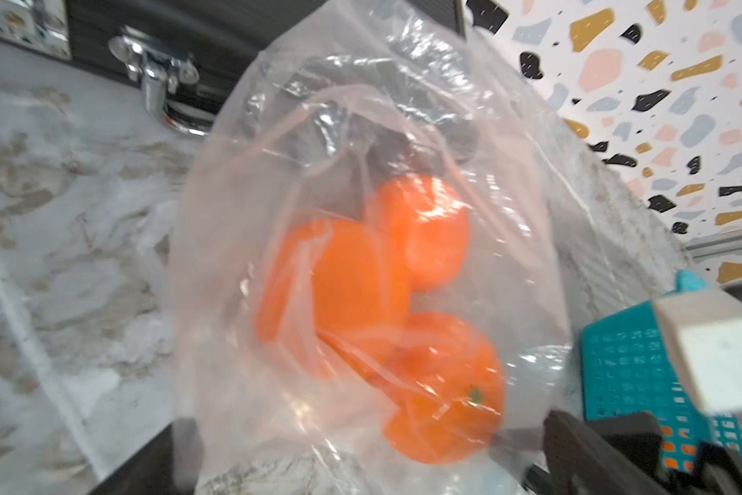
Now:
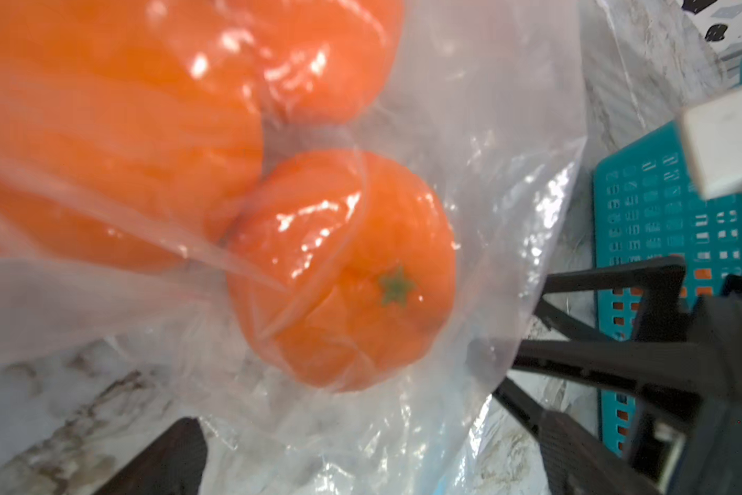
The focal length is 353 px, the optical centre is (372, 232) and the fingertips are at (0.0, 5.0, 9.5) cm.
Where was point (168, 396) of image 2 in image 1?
[291, 458]
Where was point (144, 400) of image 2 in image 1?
[276, 459]
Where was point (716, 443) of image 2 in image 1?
out of view
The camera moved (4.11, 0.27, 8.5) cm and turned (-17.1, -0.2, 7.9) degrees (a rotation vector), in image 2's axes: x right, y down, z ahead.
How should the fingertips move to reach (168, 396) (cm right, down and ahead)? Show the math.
Same point in image 1: (291, 458)
Lens distortion: small
With the camera's turn undone = (291, 458) rotated by (17.1, 0.2, -7.9) degrees = (324, 338)
Disparity in x = 324 - 168 = 156 px
Pixels from centre = 324 - 372 = -48 px
Depth = (focal length * move right - pixels from centre * move ahead) / disparity = (353 * 4.11 - (-48) * 8.5) / 156 = (1450.83 - (-408)) / 156 = 1858.83 / 156 = 11.9 cm
Right of the camera ≈ -6.9 cm
Down from the camera ≈ 5.1 cm
Offset = (right, down, depth) - fingertips = (-6.9, 5.1, 11.9) - (0.0, 5.0, 9.5) = (-6.9, 0.1, 2.4) cm
If I closed now, would that point be between the fingertips? no
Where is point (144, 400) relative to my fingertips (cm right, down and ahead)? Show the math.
Same point in image 1: (276, 459)
Lens distortion: small
With the camera's turn undone = (276, 459) rotated by (17.1, 0.2, -7.9) degrees = (311, 340)
Disparity in x = 311 - 144 = 167 px
Pixels from centre = 311 - 372 = -61 px
Depth = (focal length * move right - pixels from centre * move ahead) / disparity = (353 * 4.11 - (-61) * 8.5) / 167 = (1450.83 - (-518.5)) / 167 = 1969.33 / 167 = 11.8 cm
Right of the camera ≈ -7.6 cm
Down from the camera ≈ 5.2 cm
Offset = (right, down, depth) - fingertips = (-7.6, 5.2, 11.8) - (0.0, 5.0, 9.5) = (-7.6, 0.2, 2.3) cm
If I closed now, would that point be between the fingertips? no
